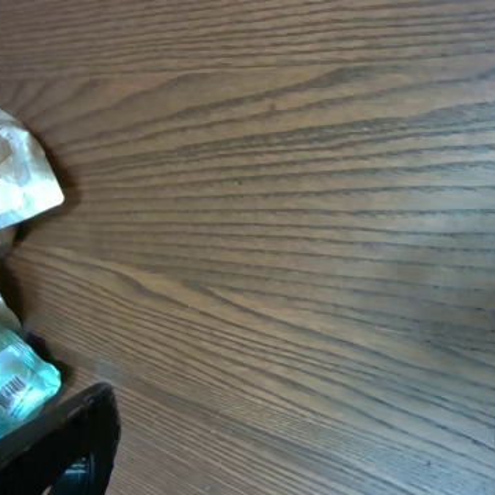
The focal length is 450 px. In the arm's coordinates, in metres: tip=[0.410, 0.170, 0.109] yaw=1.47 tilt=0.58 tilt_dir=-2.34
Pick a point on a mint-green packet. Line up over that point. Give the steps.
Mint-green packet: pixel (11, 382)
Where the gripper would land: (425, 305)
Offset right in the image ≈ -0.278 m
Offset up in the image ≈ -0.080 m
Image right, in the arm's axes = (cos(yaw), sin(yaw)) = (cos(1.47), sin(1.47)) = (0.101, 0.995)
Image up, in the arm's axes = (-sin(yaw), cos(yaw)) = (-0.995, 0.101)
Move = offset right · image right + offset up · image up = -0.278 · (0.101, 0.995) + (-0.080) · (-0.995, 0.101) = (0.052, -0.285) m
Target = tip + move = (0.410, 0.170) + (0.052, -0.285) = (0.462, -0.115) m
Distance to move = √(0.052² + (-0.285)²) = 0.290 m
Lined up before moving (within 0.02 m)? 0.290 ≥ 0.02, so no
